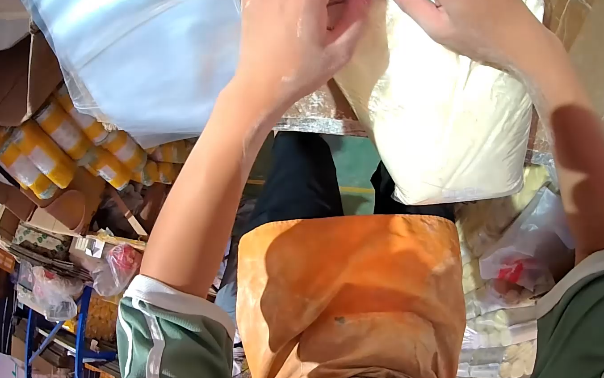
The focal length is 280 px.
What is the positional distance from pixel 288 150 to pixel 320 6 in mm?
353

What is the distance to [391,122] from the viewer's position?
0.243 metres

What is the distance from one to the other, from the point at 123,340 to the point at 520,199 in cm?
111.5

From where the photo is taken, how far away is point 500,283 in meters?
0.824

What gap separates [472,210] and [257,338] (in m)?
1.168

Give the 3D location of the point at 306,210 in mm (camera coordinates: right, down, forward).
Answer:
(7, 35, 442)

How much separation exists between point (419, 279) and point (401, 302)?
46 mm

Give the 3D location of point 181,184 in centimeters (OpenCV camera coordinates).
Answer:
(-10.1, -0.4, 21.6)

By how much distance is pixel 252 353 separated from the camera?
15.11 inches

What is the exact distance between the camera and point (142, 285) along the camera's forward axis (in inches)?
8.51

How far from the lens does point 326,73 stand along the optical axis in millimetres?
177

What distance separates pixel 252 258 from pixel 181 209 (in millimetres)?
239

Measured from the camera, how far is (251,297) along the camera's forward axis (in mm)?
409

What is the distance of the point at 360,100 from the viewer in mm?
245

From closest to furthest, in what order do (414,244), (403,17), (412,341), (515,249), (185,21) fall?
(403,17) < (185,21) < (412,341) < (414,244) < (515,249)

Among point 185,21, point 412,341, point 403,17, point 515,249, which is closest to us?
point 403,17

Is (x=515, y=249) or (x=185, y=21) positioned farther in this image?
(x=515, y=249)

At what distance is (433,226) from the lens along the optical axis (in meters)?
0.422

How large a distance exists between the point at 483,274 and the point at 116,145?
1.382 metres

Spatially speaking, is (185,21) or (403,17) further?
(185,21)

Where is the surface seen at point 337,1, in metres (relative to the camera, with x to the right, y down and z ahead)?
(0.027, -0.151, 0.183)

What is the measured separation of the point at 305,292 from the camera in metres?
0.374
